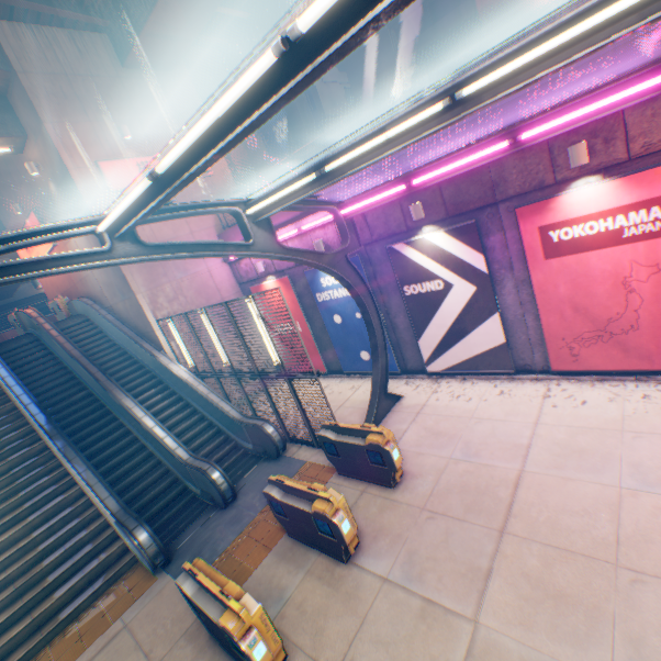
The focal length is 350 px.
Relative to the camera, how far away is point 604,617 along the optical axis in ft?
14.9

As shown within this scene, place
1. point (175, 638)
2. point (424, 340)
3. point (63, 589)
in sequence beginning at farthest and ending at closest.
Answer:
1. point (424, 340)
2. point (63, 589)
3. point (175, 638)

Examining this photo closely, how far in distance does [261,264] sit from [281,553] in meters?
10.1

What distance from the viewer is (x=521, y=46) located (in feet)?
12.7

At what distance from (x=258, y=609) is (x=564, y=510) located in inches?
203

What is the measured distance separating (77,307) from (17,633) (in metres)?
12.8

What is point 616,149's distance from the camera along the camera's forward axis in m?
6.73

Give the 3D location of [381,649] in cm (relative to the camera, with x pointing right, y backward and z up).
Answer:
(73, -510, -458)

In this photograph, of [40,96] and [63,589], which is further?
[40,96]

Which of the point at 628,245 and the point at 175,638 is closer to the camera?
the point at 175,638

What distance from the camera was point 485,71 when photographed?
13.9ft

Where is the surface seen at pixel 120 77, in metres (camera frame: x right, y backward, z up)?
(-7.90, -13.04, 9.51)

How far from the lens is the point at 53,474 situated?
9.81 meters

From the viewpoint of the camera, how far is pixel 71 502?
950 centimetres

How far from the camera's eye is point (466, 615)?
5.11m

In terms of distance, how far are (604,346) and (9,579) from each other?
1469cm

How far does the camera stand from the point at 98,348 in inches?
568

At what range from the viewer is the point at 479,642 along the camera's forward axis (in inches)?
188

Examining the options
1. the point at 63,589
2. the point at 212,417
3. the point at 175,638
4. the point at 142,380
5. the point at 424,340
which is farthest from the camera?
the point at 142,380

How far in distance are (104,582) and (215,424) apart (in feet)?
16.5

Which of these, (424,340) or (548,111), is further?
(424,340)

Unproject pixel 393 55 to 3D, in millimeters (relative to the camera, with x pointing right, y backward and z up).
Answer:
(4823, -26601, 20996)

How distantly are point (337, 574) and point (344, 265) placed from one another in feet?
23.3
